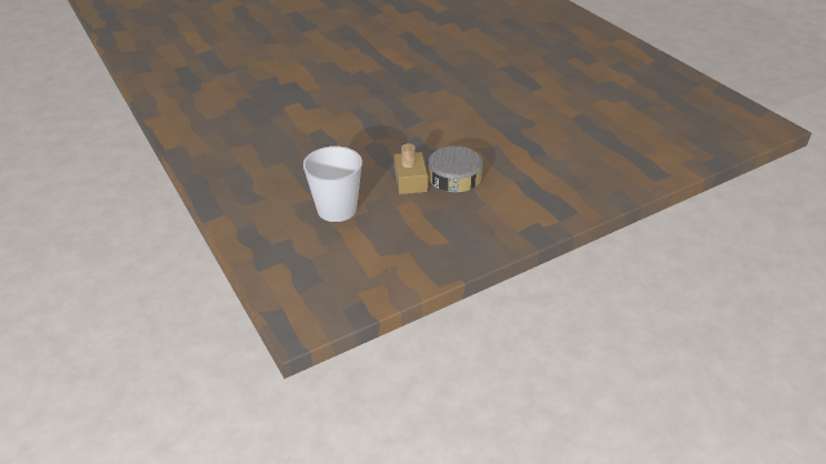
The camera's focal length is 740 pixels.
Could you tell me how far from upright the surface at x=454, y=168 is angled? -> 89 degrees
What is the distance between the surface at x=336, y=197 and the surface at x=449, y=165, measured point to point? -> 19.3 centimeters
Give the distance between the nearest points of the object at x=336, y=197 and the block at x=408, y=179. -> 6.5 centimeters
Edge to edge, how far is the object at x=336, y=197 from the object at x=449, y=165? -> 11.8 centimeters
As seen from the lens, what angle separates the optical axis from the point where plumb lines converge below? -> 49 degrees
